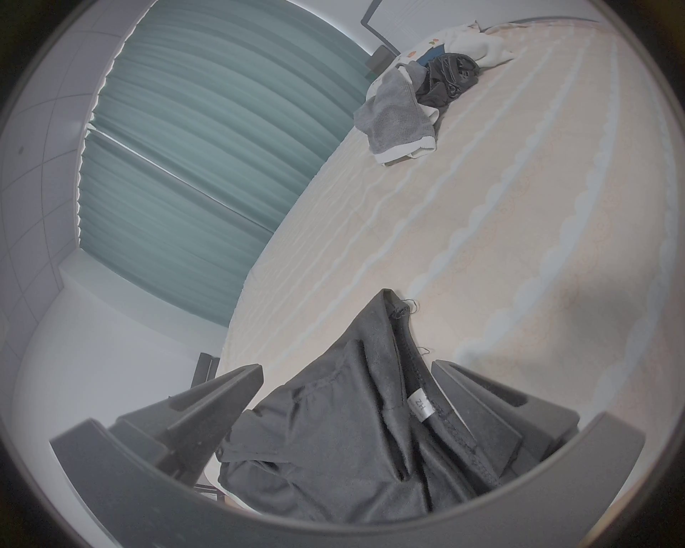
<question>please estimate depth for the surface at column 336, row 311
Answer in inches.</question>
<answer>9.8 in.</answer>
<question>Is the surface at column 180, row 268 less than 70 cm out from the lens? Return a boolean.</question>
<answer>False</answer>
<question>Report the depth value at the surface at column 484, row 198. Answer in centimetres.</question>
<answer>14.0 cm.</answer>
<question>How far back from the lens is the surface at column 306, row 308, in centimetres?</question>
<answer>32.4 cm.</answer>
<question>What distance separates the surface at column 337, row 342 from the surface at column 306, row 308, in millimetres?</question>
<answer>135 mm.</answer>
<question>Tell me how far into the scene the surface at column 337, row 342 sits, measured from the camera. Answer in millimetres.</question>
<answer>203 mm.</answer>
